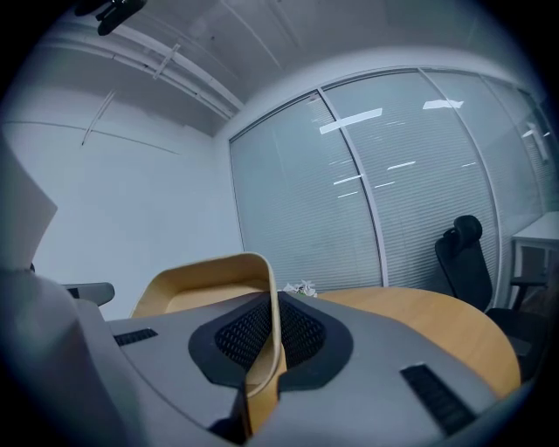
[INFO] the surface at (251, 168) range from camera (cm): 115.0
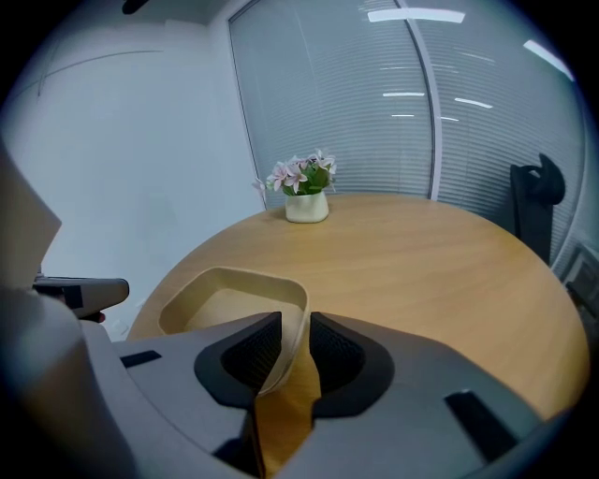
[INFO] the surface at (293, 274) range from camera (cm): 21.3
